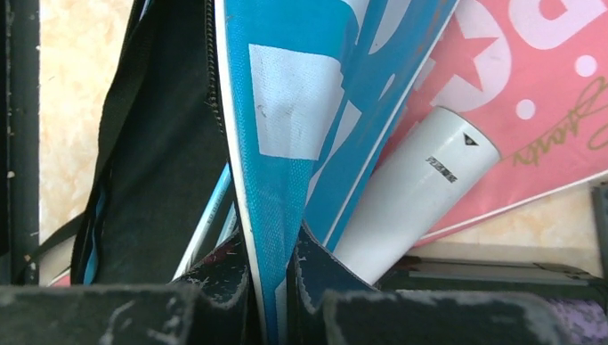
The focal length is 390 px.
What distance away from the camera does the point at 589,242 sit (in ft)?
1.286

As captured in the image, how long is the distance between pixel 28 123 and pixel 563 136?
1.636 ft

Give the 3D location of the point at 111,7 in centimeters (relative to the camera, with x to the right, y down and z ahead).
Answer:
(-17.9, -15.3, 34.5)

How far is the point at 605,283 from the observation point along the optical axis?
0.348 meters

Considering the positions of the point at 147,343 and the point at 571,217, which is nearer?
the point at 147,343

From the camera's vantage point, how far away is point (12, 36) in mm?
349

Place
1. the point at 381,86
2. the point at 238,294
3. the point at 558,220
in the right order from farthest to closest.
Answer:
the point at 558,220 → the point at 381,86 → the point at 238,294

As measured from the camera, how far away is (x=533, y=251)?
0.391 m

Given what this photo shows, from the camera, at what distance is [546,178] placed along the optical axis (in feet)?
1.174

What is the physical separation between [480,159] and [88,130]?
0.344 m

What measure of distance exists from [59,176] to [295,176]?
0.351 meters

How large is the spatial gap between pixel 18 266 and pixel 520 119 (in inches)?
19.57

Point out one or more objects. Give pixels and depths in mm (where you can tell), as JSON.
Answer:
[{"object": "pink cover", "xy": [550, 82], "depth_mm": 344}, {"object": "light-blue racket", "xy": [208, 214]}, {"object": "black bag", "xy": [167, 127]}, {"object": "white tube", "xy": [418, 191], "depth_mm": 297}, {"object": "blue cover", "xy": [301, 118], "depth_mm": 98}]

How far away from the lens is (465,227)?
37.7 centimetres

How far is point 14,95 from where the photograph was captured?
1.166 feet

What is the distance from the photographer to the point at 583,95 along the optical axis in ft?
1.140

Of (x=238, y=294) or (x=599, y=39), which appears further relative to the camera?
(x=599, y=39)

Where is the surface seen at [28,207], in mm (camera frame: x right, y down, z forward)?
(-271, 34, 364)
